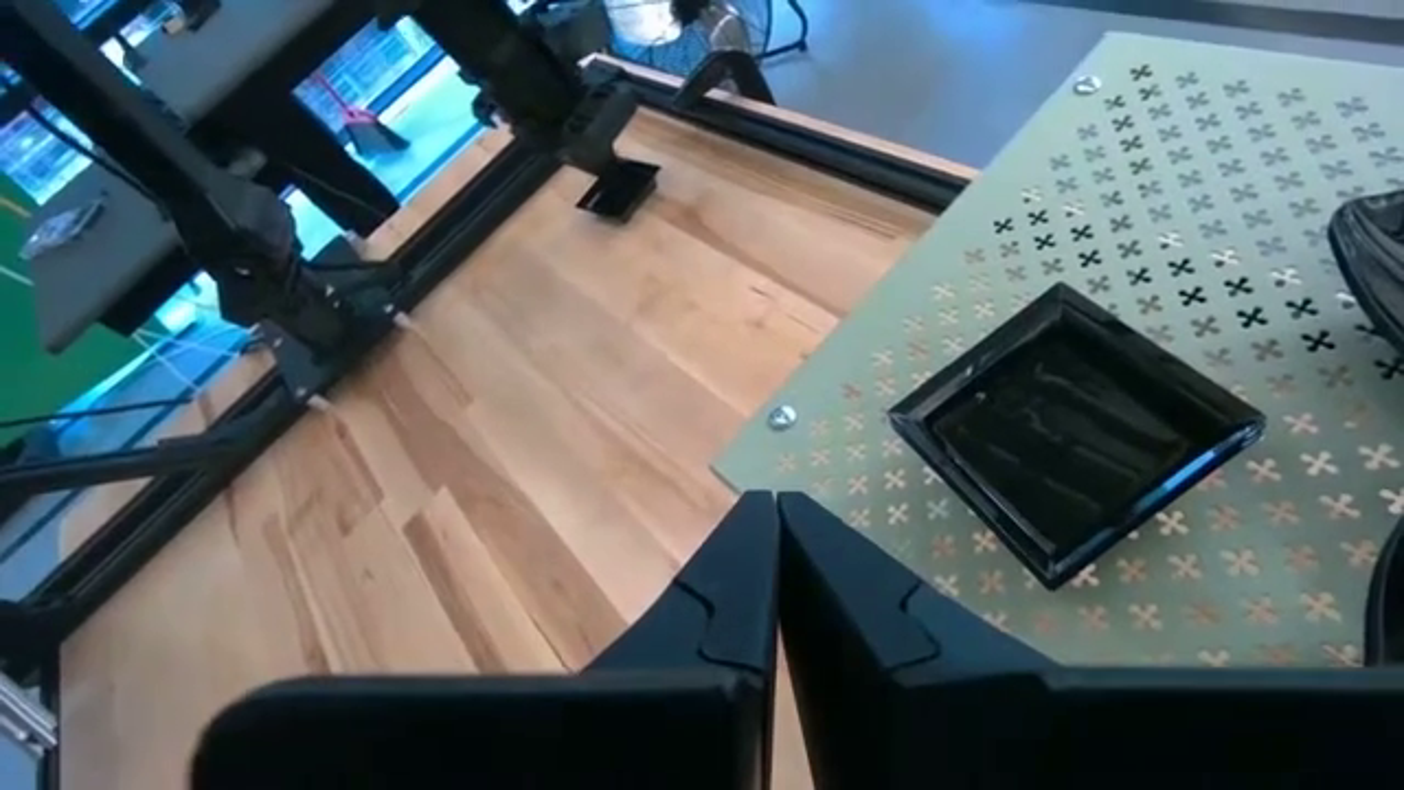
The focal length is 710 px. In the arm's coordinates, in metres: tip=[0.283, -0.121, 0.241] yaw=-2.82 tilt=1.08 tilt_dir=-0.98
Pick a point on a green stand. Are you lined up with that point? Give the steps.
Green stand: at (1229, 264)
Going straight down, the gripper lands at: (1023, 784)
Gap right in the picture ≈ 0.105 m
Gap up in the picture ≈ 0.104 m
Picture right, in the arm's axes = (cos(yaw), sin(yaw)) = (cos(-2.82), sin(-2.82)) = (-0.949, -0.316)
Picture up, in the arm's axes = (-sin(yaw), cos(yaw)) = (0.316, -0.949)
Move = gap right * picture right + gap up * picture up = 0.105 * (-0.949, -0.316) + 0.104 * (0.316, -0.949) = (-0.067, -0.132) m
Target = tip + move = (0.283, -0.121) + (-0.067, -0.132) = (0.216, -0.253) m
Distance to move = sqrt((-0.067)^2 + (-0.132)^2) = 0.148 m
Lined up (within 0.02 m)? 0.148 >= 0.02, so no
